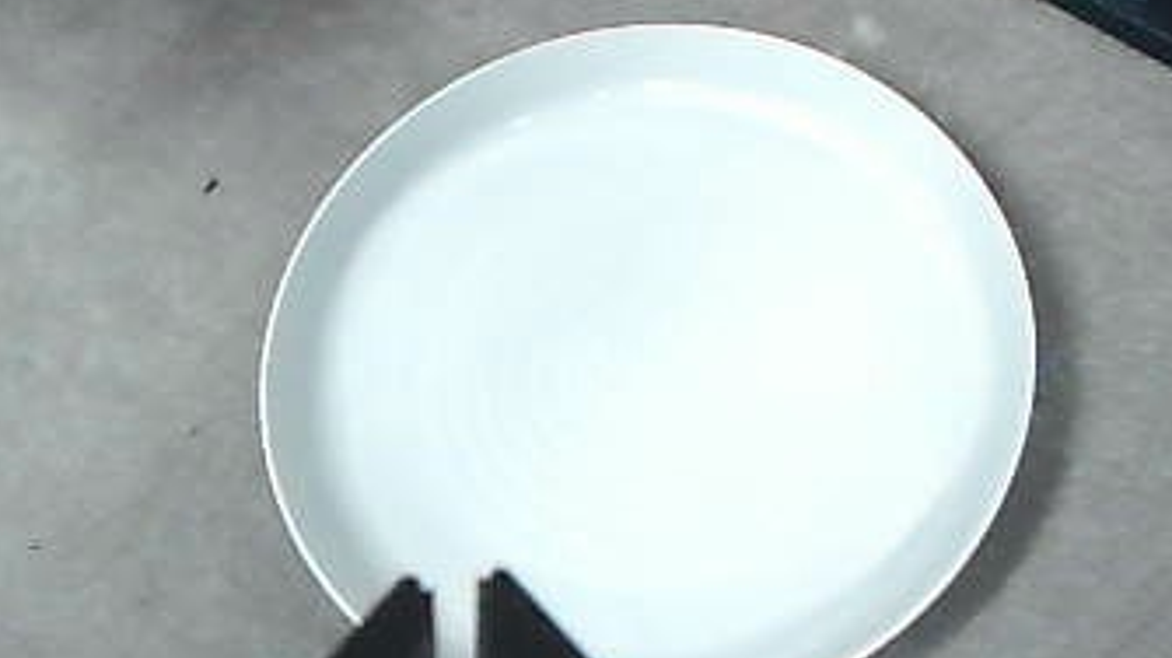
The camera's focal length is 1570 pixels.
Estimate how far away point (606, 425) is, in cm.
38.3
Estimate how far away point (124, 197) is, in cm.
46.1
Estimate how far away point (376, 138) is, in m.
0.448
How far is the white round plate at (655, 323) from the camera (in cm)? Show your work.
True span ≈ 18.3 cm
Opposite edges: (273, 310), (1023, 428)
Span in the image = sqrt((1023 - 273)^2 + (428 - 310)^2) = 759 px
Distance from the camera = focal length * true span / span in the image = 1570 * 18.3 / 759 = 37.9 cm
